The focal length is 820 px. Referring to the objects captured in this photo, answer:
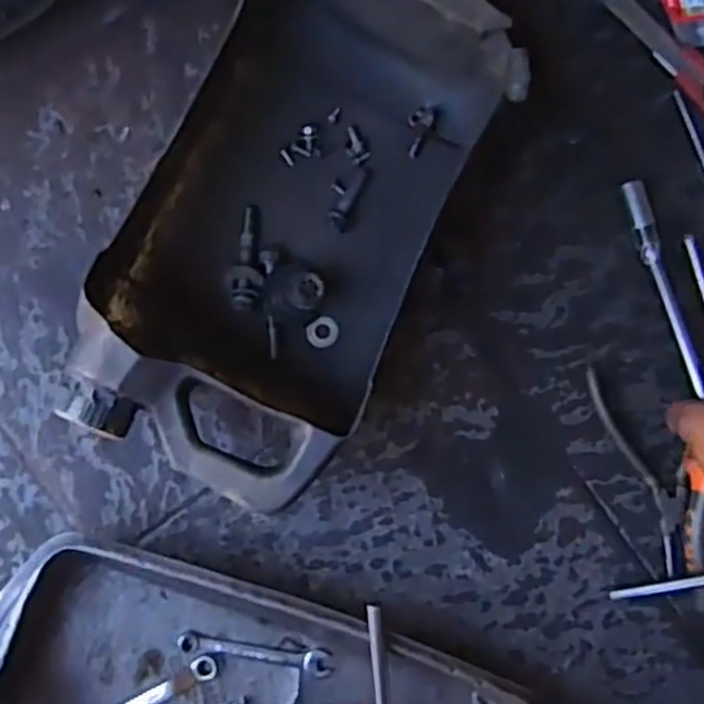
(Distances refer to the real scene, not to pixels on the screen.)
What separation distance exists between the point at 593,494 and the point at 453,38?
1.061 feet

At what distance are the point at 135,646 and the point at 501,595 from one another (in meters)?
0.247

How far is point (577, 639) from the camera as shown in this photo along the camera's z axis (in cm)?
56.0

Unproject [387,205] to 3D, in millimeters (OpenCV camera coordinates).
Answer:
(25, -103, 576)

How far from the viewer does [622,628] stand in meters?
0.563

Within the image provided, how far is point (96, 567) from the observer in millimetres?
533

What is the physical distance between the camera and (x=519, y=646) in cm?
55.8

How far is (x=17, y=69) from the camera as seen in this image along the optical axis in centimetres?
56.7

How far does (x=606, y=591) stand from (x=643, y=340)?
181mm

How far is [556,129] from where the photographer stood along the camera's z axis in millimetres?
601

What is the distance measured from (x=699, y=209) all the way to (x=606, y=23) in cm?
15.4

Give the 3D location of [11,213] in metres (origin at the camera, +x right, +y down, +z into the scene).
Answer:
(-0.229, -0.093, 0.555)

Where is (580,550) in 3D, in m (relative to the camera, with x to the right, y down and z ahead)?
(0.161, 0.140, 0.569)

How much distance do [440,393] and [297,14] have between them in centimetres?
27.6

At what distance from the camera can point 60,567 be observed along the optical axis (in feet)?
1.740

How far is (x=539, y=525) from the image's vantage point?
0.569m

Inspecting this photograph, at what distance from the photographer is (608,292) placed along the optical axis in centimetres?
59.6

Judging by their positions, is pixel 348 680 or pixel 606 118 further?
pixel 606 118

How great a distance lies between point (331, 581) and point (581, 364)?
23.1 centimetres

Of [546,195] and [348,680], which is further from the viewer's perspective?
[546,195]

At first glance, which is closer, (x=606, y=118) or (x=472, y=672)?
(x=472, y=672)
